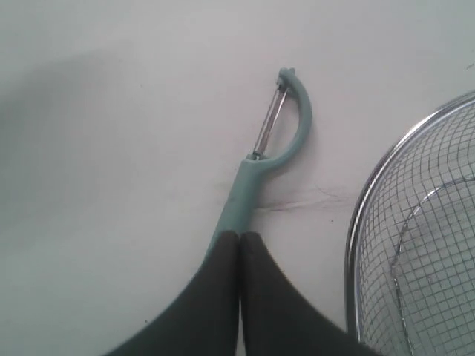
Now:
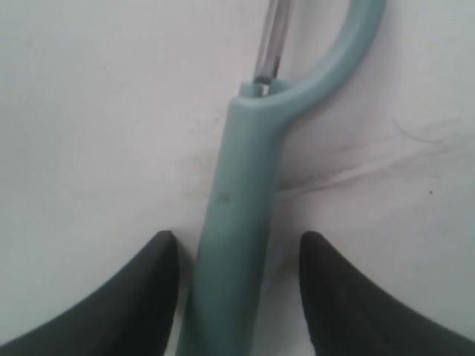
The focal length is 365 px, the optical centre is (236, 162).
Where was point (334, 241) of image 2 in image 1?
[282, 239]
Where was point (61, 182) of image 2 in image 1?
[159, 187]
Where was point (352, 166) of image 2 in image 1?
[294, 201]
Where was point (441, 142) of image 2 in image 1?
[337, 196]
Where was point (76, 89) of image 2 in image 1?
[177, 147]
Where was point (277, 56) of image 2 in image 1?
[265, 146]
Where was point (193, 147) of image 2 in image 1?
[222, 180]
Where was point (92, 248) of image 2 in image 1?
[164, 222]
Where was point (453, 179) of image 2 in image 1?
[343, 215]
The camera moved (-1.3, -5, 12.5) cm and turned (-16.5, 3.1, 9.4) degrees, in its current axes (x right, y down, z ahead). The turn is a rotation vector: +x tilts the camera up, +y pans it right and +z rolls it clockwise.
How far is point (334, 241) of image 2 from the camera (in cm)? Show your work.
Same point in image 1: (282, 239)
Lens distortion: small
Without the rotation = (282, 239) rotated by (16.5, -3.1, -9.4) degrees = (265, 126)
Shift in y = 126 − 241 = -115 px
Pixels from centre = 126 − 162 = -36 px
Depth = (focal length × move down − pixels from centre × move ahead) / shift = (365 × (-5) − (-36) × 12.5) / (-115) = (-1825 − (-450)) / (-115) = -1375 / (-115) = 12.0 cm
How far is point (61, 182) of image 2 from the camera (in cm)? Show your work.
Same point in image 1: (159, 187)
Lens distortion: small
Without the rotation = (159, 187) rotated by (16.5, -3.1, -9.4) degrees = (133, 95)
Shift in y = 95 − 182 = -87 px
Pixels from centre = 95 − 162 = -67 px
Depth = (focal length × move down − pixels from centre × move ahead) / shift = (365 × (-5) − (-67) × 12.5) / (-87) = (-1825 − (-837.5)) / (-87) = -987.5 / (-87) = 11.4 cm
